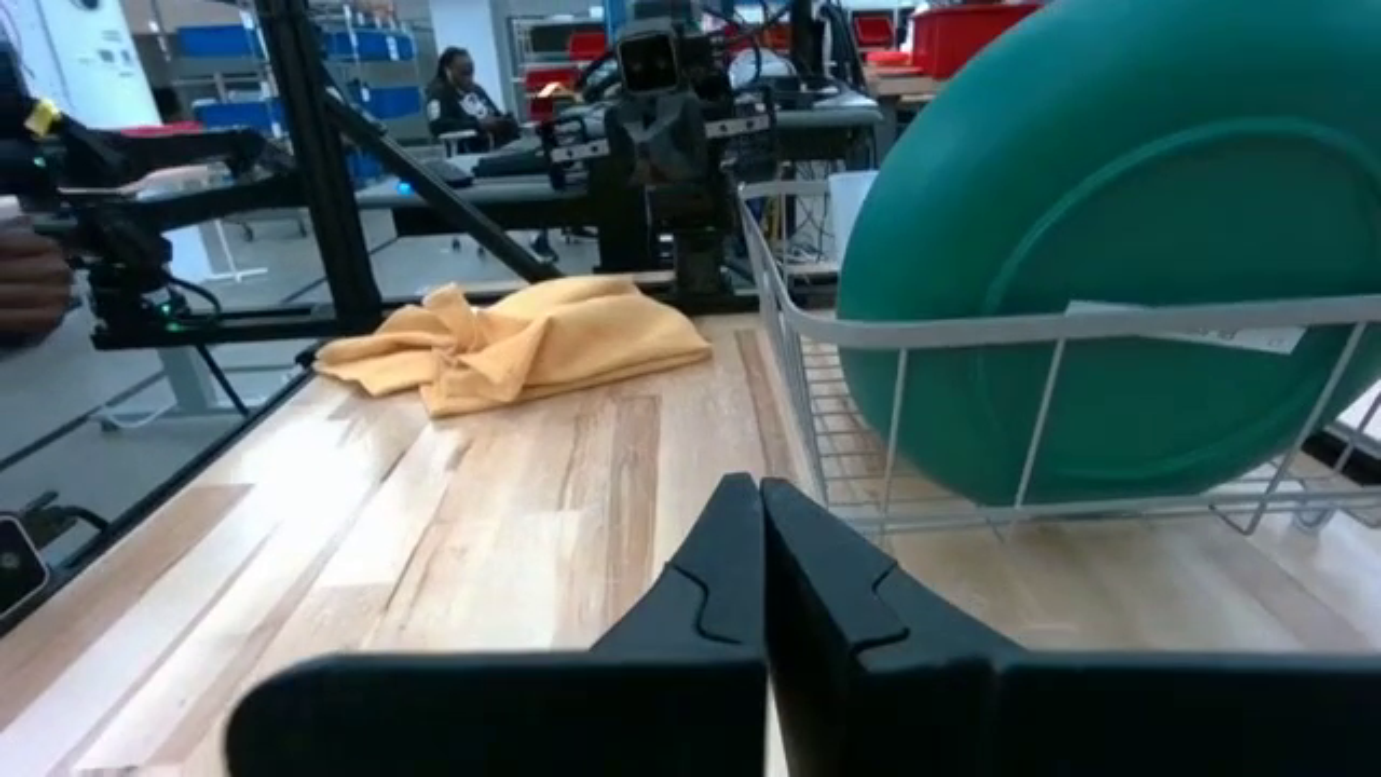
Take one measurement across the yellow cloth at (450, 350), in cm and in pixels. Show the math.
Real size ≈ 30.9 cm
Edge pixels: (333, 376), (666, 304)
Size in the image = √((666 - 333)² + (376 - 304)²) = 341 px
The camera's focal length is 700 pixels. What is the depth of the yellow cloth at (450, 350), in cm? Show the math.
Distance from the camera = focal length × real size / size in the image = 700 × 30.9 / 341 = 63.4 cm
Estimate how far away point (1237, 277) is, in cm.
26.8
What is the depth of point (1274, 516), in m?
0.37
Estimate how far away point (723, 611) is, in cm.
6.5
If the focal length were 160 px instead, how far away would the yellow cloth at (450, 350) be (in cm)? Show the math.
Distance from the camera = focal length × real size / size in the image = 160 × 30.9 / 341 = 14.5 cm
